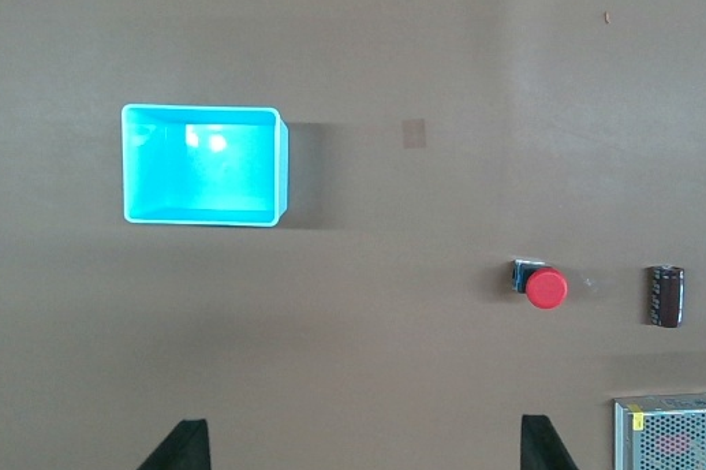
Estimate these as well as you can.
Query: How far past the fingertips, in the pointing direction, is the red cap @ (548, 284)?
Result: 32.7 cm in the pointing direction.
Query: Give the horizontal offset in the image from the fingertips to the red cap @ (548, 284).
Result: From here, 14.6 cm to the right.
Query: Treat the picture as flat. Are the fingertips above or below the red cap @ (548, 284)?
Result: The fingertips appear below the red cap @ (548, 284) in the picture.
